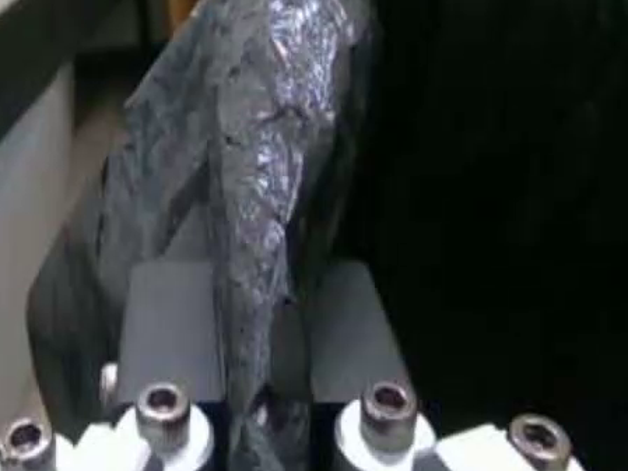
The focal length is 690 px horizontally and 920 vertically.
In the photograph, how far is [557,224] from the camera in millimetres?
214

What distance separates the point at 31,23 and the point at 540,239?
0.709 metres

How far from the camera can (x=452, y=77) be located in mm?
179

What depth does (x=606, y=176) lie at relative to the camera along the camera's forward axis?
212 mm

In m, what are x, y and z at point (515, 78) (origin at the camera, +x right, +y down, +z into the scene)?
(0.050, -0.030, 0.188)

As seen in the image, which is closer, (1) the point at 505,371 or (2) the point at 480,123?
(2) the point at 480,123

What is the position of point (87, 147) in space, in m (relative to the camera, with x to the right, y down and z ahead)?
(-0.421, -0.123, 1.230)

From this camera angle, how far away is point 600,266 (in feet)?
0.737

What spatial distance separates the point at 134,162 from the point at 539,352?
0.467 feet

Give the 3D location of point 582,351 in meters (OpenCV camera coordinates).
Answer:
(0.082, 0.027, 0.236)

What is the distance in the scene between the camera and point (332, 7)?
12.3cm

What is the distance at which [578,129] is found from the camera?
202mm

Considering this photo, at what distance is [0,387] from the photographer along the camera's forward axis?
0.641 metres

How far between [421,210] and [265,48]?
0.293 feet

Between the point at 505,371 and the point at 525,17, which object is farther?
the point at 505,371

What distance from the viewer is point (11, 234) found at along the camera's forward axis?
0.671m

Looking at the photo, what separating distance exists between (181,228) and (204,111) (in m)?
0.018

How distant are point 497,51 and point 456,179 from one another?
28 mm

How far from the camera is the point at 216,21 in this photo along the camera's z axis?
0.136 metres
